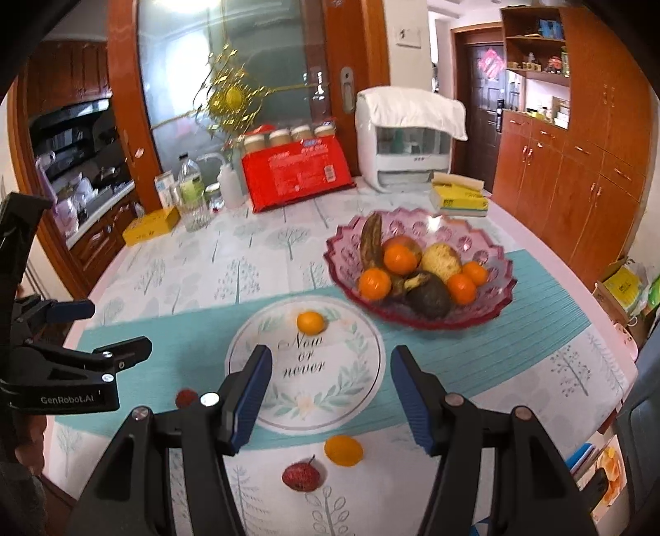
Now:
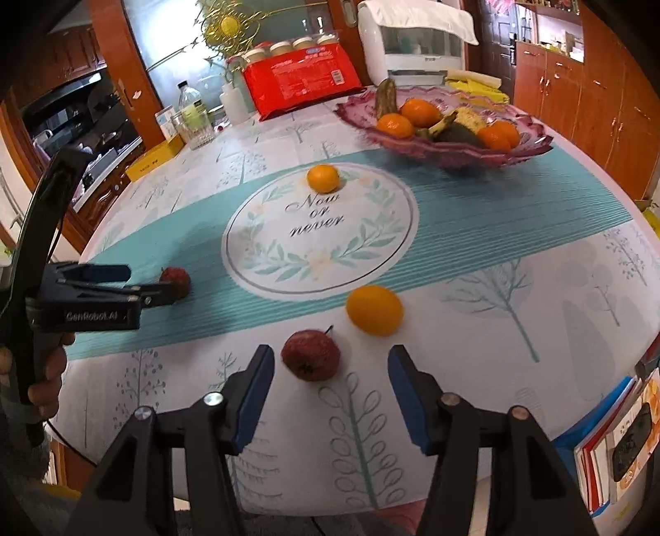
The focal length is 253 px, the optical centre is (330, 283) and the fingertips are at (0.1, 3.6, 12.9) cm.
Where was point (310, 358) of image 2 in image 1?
[301, 482]
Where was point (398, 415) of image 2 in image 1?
[357, 513]
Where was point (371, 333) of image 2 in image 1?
[341, 464]
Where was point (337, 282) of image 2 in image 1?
[318, 423]
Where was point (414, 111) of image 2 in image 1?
[394, 262]
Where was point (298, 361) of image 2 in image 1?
[293, 483]
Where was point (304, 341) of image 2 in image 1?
[297, 473]
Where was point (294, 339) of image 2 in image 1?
[290, 471]
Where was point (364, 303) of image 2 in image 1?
[336, 446]
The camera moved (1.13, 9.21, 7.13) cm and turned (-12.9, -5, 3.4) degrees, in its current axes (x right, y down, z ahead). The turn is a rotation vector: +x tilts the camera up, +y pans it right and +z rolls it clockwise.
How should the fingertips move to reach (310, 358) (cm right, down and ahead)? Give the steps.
Match in image 1: (301, 482)
Lens distortion: too large to triangulate
Depth ~ 13.4 cm
Right of the camera = (x - centre x) * depth / focal length = (310 - 330) * 13.4 / 253 = -1.1 cm
Down from the camera = (y - centre y) * depth / focal length = (358 - 283) * 13.4 / 253 = 4.0 cm
From the fingertips = (right, down, depth) - fingertips = (-1.1, 4.0, 13.4) - (0.1, 3.6, 12.9) = (-1.2, 0.4, 0.5) cm
Would the fingertips close on that exact spot? yes
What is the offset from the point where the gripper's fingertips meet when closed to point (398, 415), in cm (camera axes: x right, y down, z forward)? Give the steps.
Match in image 1: (357, 513)
Lens distortion: too large to triangulate
Depth ~ 13.0 cm
Right of the camera ~ 3.9 cm
Down from the camera ~ 7.7 cm
From the fingertips = (right, down, depth) - fingertips = (3.9, 7.7, 13.0) - (0.1, 3.6, 12.9) = (3.8, 4.1, 0.1) cm
Would the fingertips close on that exact spot? no
